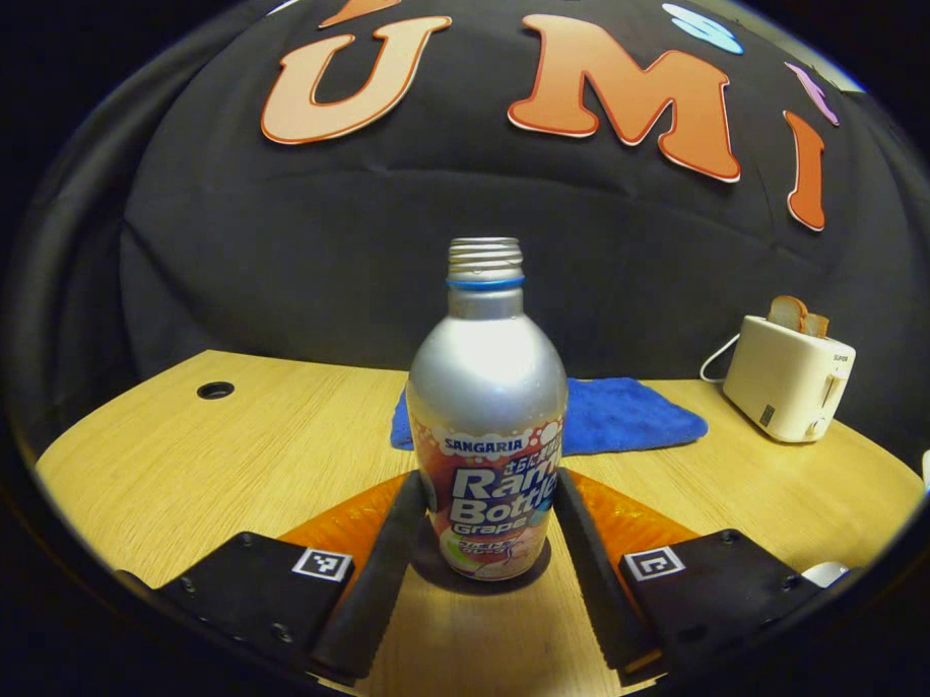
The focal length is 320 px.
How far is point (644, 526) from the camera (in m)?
0.080
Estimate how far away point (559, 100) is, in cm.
27.8
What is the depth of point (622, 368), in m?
0.417
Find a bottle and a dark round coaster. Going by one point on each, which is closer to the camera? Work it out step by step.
Bottle: pixel (485, 380), depth ~ 8.9 cm
Dark round coaster: pixel (430, 566), depth ~ 12.1 cm
Depths: 8.9 < 12.1
Closer: bottle
